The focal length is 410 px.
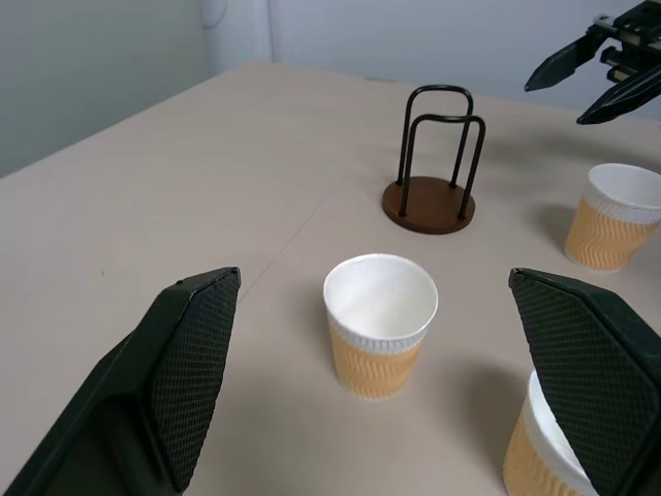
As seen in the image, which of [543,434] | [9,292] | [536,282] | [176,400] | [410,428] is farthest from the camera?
[9,292]

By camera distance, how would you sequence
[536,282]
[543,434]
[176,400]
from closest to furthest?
[176,400] < [536,282] < [543,434]

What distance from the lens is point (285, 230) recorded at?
1.444 feet

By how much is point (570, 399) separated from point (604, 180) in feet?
1.259

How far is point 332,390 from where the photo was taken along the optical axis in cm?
29.7

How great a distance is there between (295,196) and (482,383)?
0.958 feet

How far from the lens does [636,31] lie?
0.323m

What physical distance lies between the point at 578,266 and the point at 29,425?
18.79 inches

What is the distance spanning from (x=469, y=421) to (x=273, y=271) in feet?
0.700

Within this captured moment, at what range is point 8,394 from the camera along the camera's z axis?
0.986ft

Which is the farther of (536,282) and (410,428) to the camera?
(410,428)

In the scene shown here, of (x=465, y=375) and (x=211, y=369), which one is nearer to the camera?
(x=211, y=369)

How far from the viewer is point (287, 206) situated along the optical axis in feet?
1.550

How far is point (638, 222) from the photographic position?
1.110 ft

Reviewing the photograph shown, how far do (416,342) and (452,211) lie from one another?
0.240 m

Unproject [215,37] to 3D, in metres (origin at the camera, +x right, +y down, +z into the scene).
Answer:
(-0.295, -0.543, 1.028)

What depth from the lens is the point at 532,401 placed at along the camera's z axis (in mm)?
200

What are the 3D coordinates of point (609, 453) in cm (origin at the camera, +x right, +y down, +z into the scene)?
(4.6, 3.4, 6.6)

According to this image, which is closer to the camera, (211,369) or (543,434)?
(211,369)

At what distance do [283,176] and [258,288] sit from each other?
0.646ft

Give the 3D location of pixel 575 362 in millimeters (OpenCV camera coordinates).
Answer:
(46, 21, 76)

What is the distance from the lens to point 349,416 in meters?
0.283

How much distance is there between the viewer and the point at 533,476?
207 millimetres
